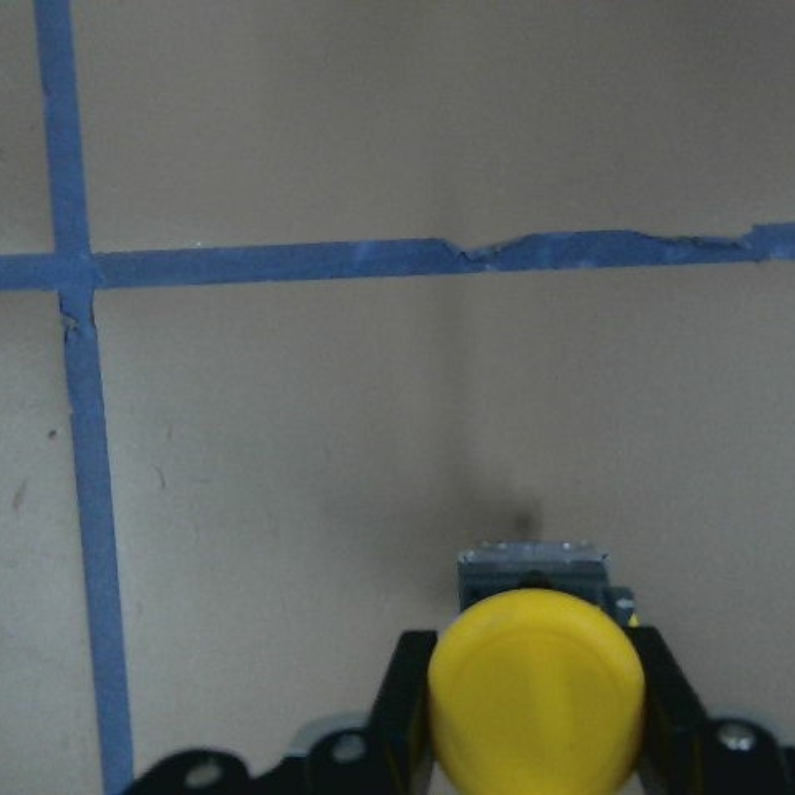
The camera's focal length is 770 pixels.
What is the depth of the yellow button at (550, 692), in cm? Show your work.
True size ≈ 3.8 cm
Edge pixels: (429, 692), (643, 692)
Size in pixels = 643 - 429 = 214 px
Depth = focal length * true size / size in pixels = 770 * 3.8 / 214 = 13.7 cm
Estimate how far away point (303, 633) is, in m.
0.227
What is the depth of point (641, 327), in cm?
21.3
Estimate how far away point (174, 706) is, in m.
0.230
